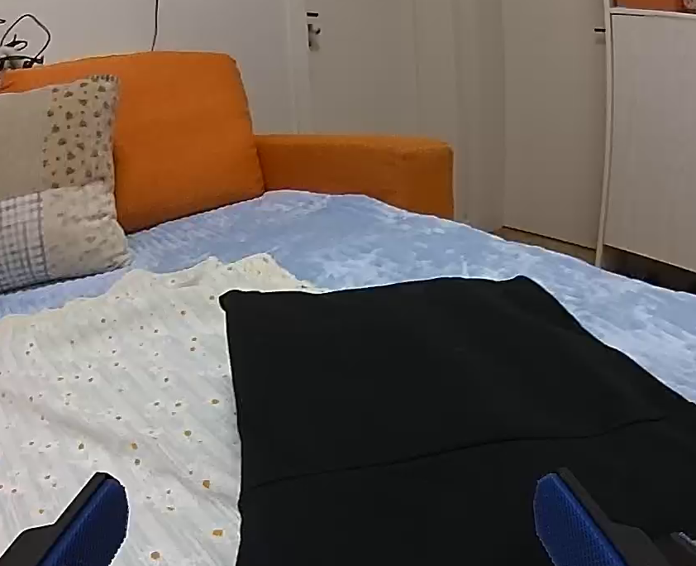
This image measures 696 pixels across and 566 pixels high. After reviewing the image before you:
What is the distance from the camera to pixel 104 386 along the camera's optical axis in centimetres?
39.9

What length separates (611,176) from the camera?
4.994 ft

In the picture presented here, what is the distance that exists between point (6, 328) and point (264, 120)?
117.0 cm

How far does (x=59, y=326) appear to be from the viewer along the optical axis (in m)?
0.501

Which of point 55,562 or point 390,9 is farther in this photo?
point 390,9

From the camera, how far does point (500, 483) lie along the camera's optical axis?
0.701ft

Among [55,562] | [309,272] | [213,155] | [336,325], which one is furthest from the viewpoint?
[213,155]

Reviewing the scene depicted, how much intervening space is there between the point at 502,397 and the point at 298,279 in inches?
14.55

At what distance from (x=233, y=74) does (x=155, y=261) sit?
580mm

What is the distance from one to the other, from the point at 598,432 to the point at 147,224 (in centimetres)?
94.7

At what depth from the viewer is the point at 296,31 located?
61.29 inches

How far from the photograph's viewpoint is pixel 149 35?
1200 mm

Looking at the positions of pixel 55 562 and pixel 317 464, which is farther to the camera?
pixel 317 464

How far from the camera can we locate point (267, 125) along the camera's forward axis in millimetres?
1566

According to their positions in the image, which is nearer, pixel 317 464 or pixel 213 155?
pixel 317 464

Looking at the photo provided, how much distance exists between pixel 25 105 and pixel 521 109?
209.5cm

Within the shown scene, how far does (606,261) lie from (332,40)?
124.6cm

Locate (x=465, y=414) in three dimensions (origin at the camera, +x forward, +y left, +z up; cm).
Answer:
(25.6, -6.2, -6.7)

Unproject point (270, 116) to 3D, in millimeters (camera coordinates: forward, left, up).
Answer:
(1566, 239, 532)

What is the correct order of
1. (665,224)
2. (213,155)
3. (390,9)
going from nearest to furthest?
(213,155)
(665,224)
(390,9)

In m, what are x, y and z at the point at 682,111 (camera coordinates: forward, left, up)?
(1.252, -1.003, 0.542)

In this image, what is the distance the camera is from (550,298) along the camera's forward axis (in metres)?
0.403

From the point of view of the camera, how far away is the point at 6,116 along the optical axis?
0.690 meters
